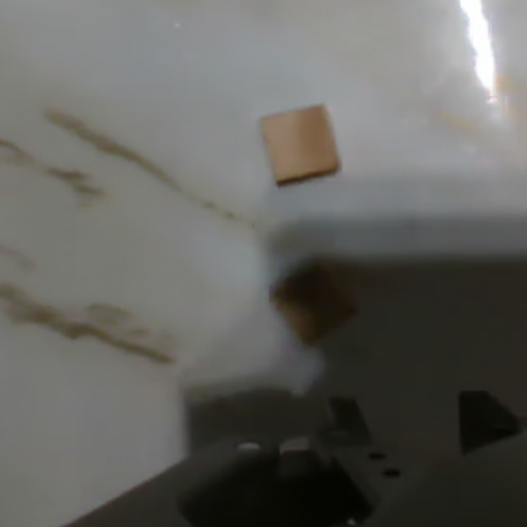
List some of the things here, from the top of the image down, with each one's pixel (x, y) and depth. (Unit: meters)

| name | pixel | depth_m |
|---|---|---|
| wooden block | [299, 144] | 0.242 |
| wooden block | [312, 301] | 0.249 |

